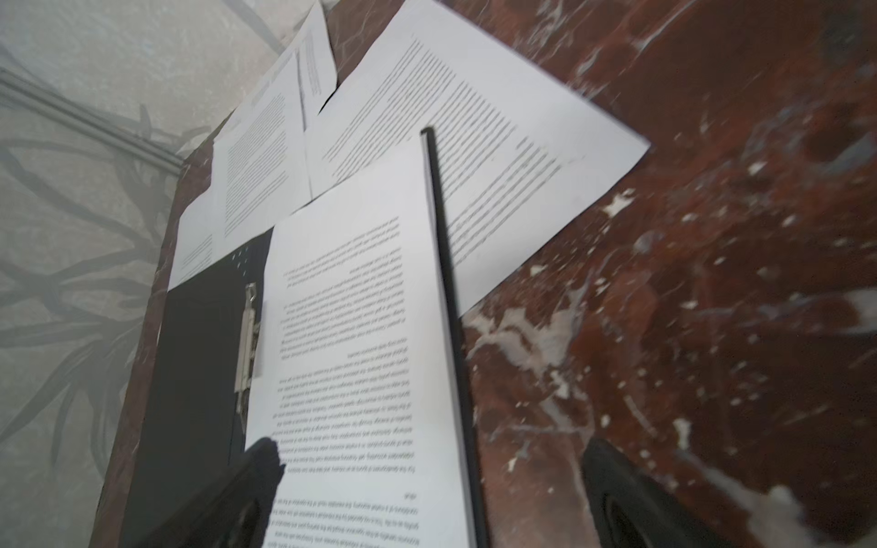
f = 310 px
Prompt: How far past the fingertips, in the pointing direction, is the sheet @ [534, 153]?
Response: Estimated 140 mm.

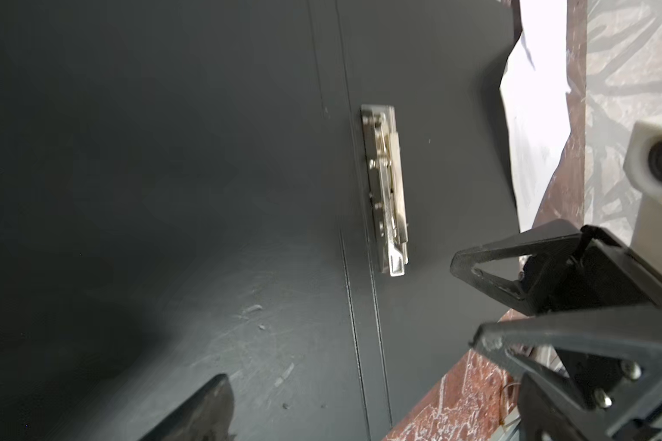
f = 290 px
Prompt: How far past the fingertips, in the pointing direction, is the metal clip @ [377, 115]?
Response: Estimated 126 mm.

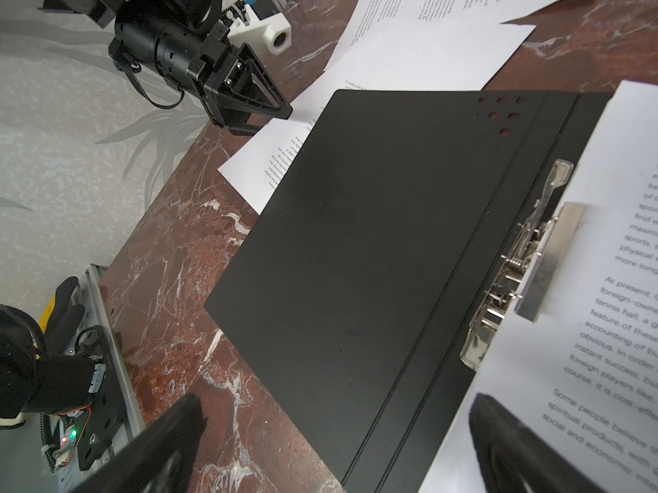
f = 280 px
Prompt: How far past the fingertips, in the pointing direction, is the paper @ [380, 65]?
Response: Estimated 341 mm.

